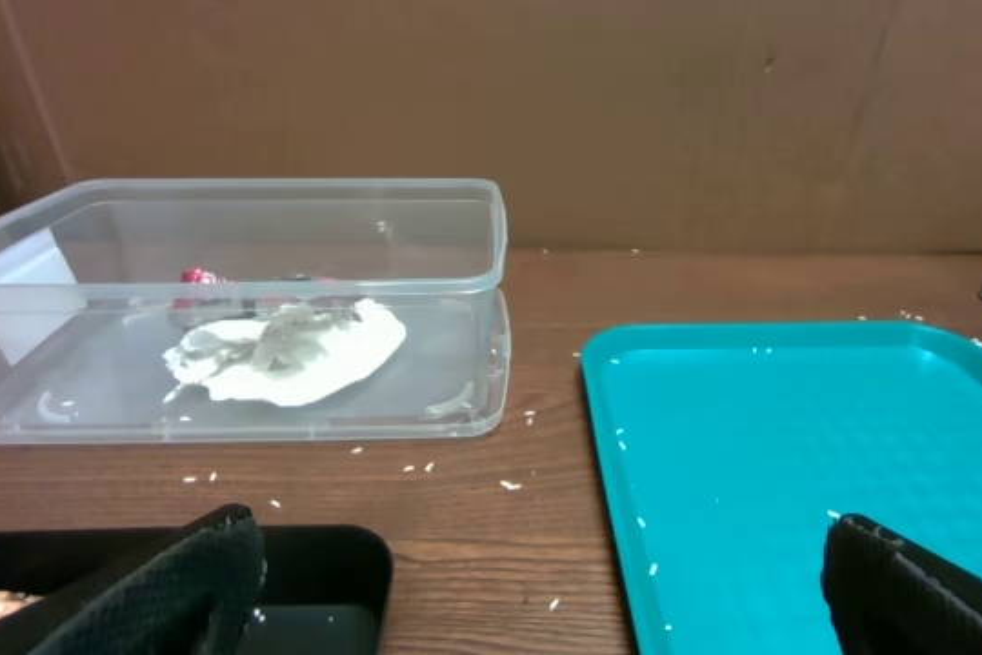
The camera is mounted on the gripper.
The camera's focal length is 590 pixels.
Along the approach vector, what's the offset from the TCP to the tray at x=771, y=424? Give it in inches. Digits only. 9.5
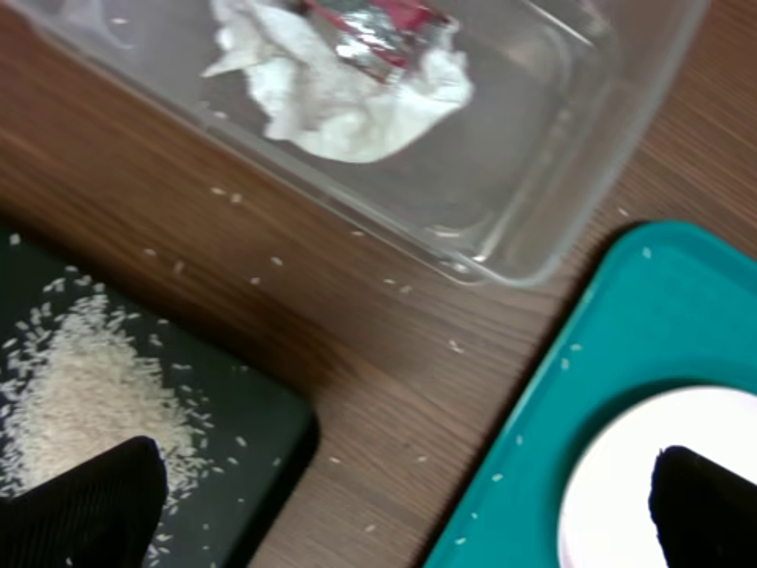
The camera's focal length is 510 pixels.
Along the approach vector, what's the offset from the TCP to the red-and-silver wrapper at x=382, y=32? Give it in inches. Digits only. 8.8
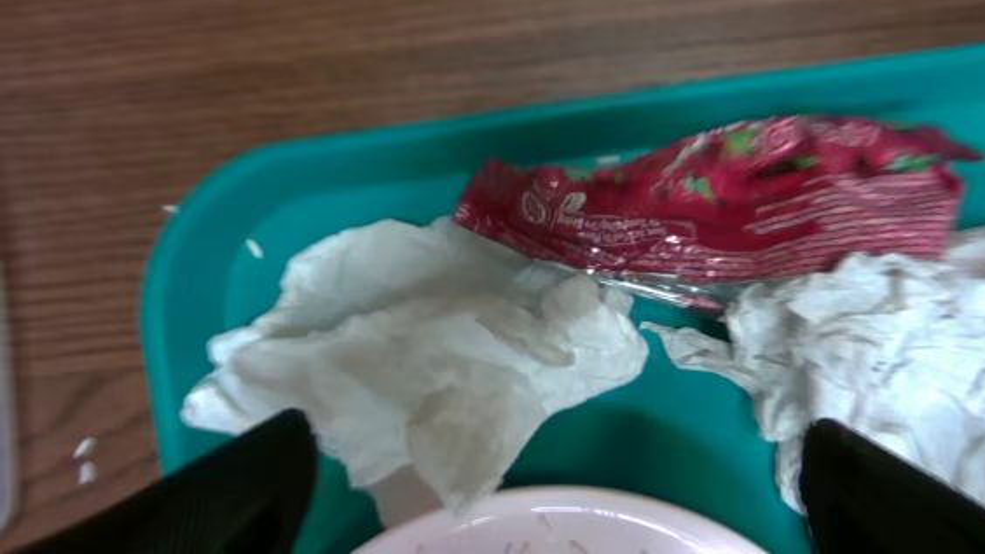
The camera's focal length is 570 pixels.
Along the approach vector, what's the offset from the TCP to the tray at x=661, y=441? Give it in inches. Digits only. 2.2
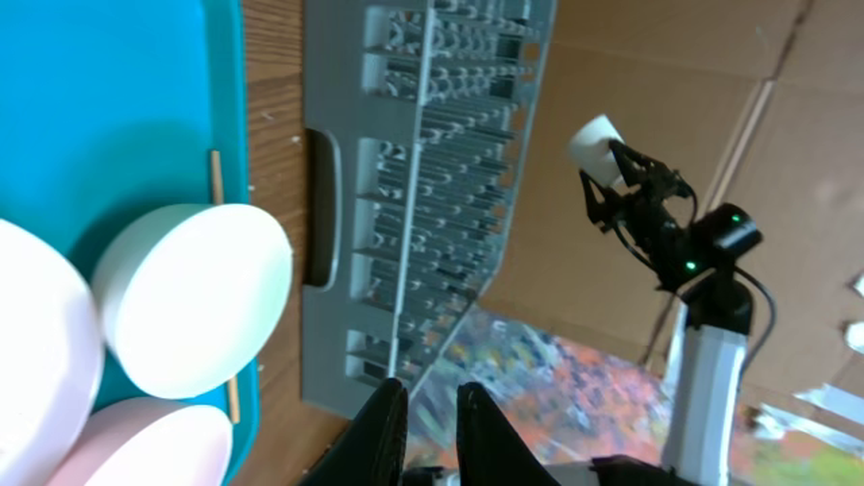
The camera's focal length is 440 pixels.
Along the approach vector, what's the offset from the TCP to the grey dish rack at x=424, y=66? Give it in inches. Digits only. 10.6
